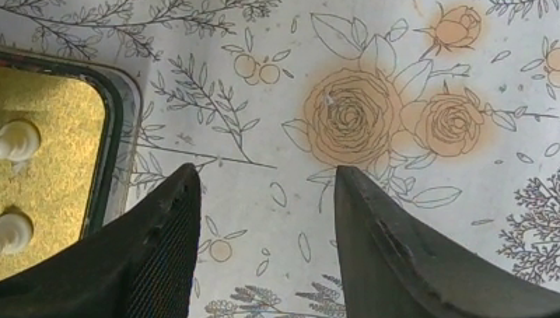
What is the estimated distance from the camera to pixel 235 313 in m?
0.261

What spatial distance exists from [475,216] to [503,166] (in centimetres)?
2.4

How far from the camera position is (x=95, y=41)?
0.241 metres

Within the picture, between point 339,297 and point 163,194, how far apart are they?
0.158m

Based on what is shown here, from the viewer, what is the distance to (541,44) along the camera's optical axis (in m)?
0.248

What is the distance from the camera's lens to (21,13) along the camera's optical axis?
9.39 inches

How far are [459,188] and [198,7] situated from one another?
0.132m

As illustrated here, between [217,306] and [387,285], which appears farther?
[217,306]

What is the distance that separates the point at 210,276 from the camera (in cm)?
25.8

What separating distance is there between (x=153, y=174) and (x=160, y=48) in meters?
0.052

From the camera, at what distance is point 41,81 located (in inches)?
9.39

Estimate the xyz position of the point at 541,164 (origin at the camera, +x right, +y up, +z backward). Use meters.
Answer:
(0.109, -0.002, -0.255)

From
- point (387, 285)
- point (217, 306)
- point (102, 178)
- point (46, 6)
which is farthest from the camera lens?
point (217, 306)

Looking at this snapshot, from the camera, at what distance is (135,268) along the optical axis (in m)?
0.085

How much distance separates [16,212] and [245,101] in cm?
10.4

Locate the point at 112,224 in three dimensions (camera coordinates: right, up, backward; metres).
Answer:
(-0.029, -0.011, -0.104)

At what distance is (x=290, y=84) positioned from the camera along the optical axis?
0.810 ft

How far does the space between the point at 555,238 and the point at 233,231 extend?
13.6 cm

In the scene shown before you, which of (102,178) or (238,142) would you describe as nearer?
(102,178)

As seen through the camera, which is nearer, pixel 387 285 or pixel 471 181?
pixel 387 285

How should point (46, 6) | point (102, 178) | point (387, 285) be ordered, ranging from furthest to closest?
1. point (46, 6)
2. point (102, 178)
3. point (387, 285)

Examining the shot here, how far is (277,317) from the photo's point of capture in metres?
0.262

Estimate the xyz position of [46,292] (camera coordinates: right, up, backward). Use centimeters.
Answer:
(-2.8, -1.6, -7.2)
